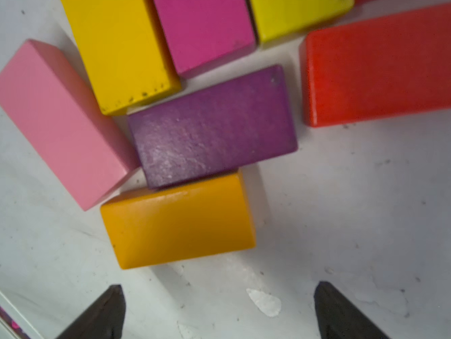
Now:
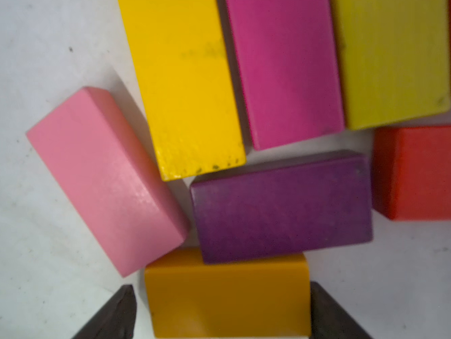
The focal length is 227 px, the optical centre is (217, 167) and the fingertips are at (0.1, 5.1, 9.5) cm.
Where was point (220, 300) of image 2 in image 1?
[170, 224]
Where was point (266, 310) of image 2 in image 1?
[212, 228]
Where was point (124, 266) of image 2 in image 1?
[83, 200]
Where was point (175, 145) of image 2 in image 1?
[108, 78]
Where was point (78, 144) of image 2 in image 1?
[29, 91]
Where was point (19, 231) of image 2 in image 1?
[4, 184]
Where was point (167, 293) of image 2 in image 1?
[123, 223]
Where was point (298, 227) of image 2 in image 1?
[226, 143]
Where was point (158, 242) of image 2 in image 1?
[109, 176]
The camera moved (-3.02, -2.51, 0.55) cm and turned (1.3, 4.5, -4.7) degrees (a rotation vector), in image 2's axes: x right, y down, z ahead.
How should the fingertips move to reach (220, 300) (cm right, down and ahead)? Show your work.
Same point in image 1: (170, 224)
Lens distortion: small
Corrected for the turn = (170, 224) rotated by (-1.3, -4.5, 4.7) degrees = (146, 226)
Parallax in x = 146 - 220 = -74 px
Pixels from centre = 146 - 217 = -71 px
Depth = (focal length * move right - pixels from centre * move ahead) / parallax = (227 * (-3.02) - (-71) * 0.55) / (-74) = (-685.54 - (-39.05)) / (-74) = -646.49 / (-74) = 8.7 cm
Right of the camera: about 0.1 cm
Down from the camera: about 4.8 cm
Offset = (right, down, depth) - fingertips = (0.1, 4.8, 8.7) - (0.1, 5.1, 9.5) = (0.0, -0.3, -0.8) cm
Would closing now pinch that exact spot? yes
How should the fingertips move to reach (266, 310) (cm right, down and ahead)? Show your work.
Same point in image 1: (212, 228)
Lens distortion: small
Corrected for the turn = (212, 228) rotated by (-1.3, -4.5, 4.7) degrees = (189, 233)
Parallax in x = 189 - 266 = -77 px
Pixels from centre = 189 - 217 = -28 px
Depth = (focal length * move right - pixels from centre * move ahead) / parallax = (227 * (-3.02) - (-28) * 0.55) / (-77) = (-685.54 - (-15.4)) / (-77) = -670.14 / (-77) = 8.7 cm
Right of the camera: about 1.9 cm
Down from the camera: about 5.1 cm
Offset = (right, down, depth) - fingertips = (1.9, 5.1, 8.7) - (0.1, 5.1, 9.5) = (1.8, 0.0, -0.8) cm
Would closing now pinch that exact spot? yes
